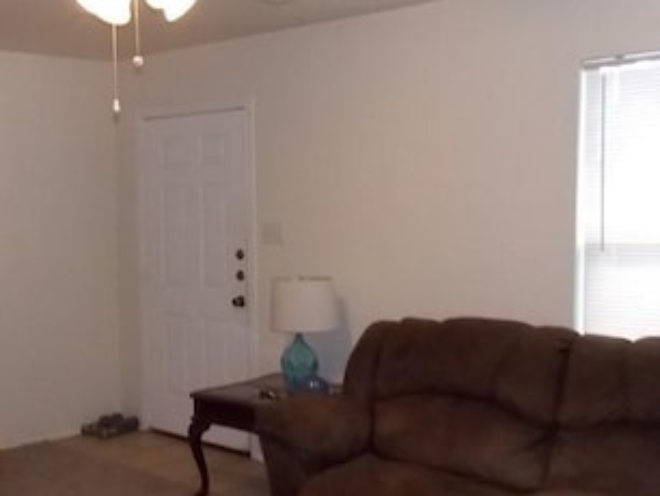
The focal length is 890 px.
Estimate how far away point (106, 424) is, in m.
5.812
